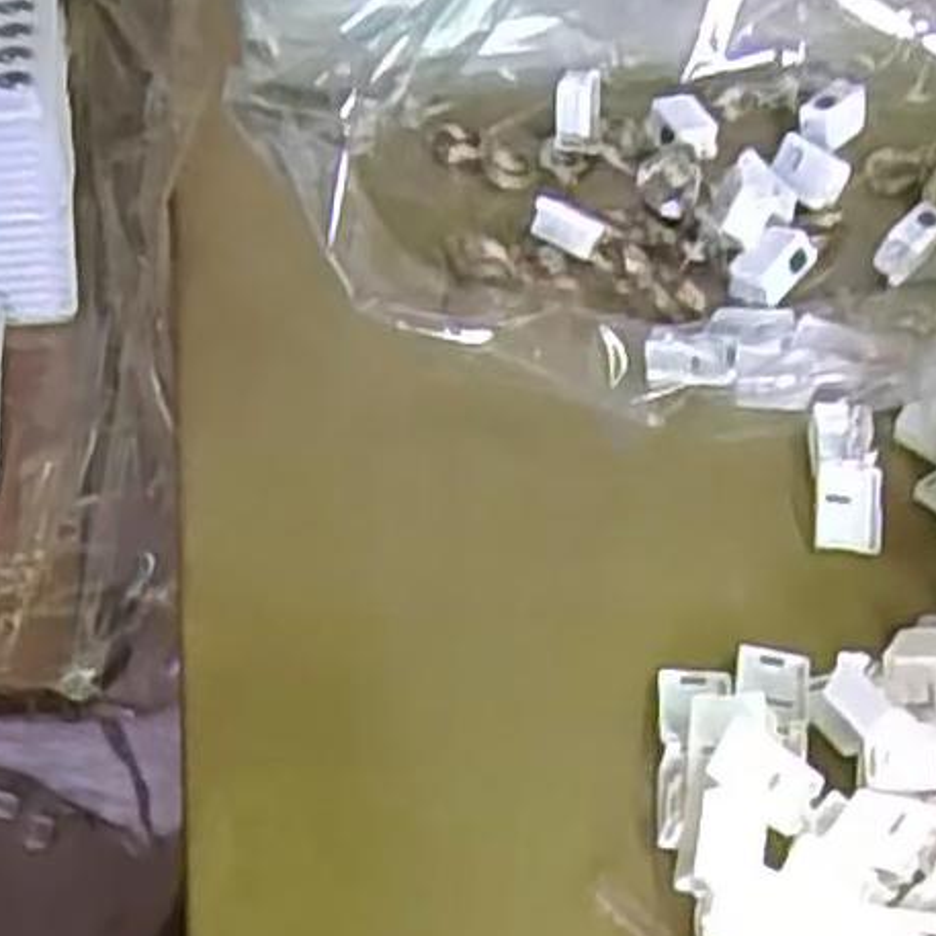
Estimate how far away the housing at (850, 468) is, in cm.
44.4
